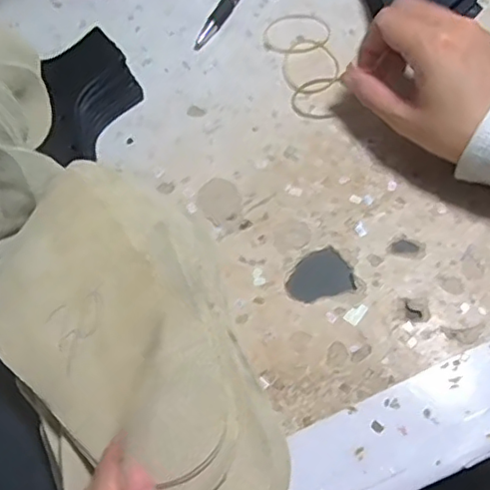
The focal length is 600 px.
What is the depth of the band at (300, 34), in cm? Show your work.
Opposite edges: (262, 39), (330, 30)
Actual size ≈ 5.1 cm
Size in pixels = √((330 - 262)² + (39 - 30)²) = 69 px
Distance = focal length × actual size / size in pixels = 600 × 5.1 / 69 = 44.3 cm
